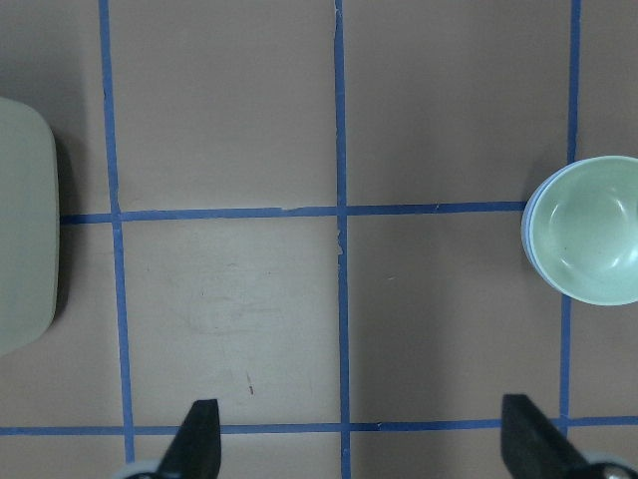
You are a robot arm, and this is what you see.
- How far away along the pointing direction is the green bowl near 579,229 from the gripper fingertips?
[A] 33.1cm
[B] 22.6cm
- [A]
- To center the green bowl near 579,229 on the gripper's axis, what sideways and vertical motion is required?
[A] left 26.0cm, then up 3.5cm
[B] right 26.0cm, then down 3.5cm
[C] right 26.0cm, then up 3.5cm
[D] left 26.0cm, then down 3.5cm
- [C]
